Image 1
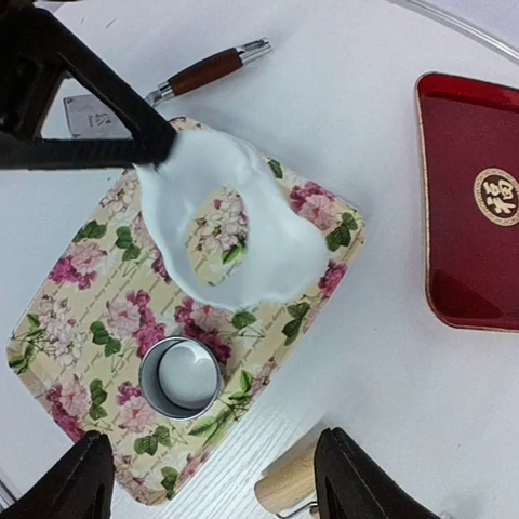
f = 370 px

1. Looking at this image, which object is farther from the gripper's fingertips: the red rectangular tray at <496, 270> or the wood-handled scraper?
the wood-handled scraper
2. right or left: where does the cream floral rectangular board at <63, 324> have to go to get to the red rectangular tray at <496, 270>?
right
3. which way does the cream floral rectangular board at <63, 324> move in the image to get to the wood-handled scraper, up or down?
up
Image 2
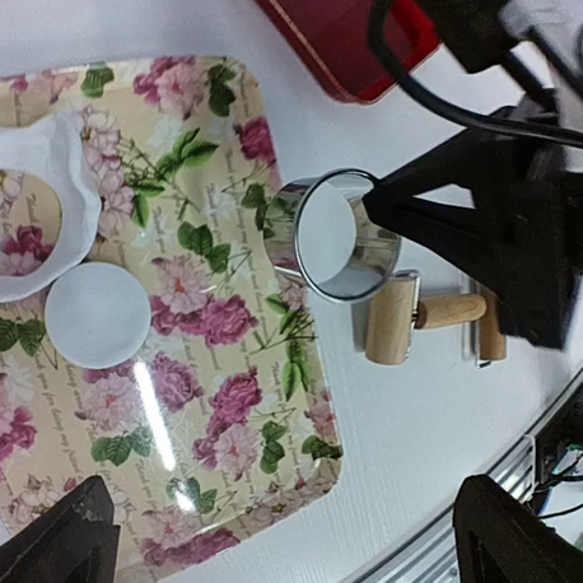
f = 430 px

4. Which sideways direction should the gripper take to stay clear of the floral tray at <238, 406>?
right
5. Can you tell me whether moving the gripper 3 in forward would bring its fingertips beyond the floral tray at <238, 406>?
no
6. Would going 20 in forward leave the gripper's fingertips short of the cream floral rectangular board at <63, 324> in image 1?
no
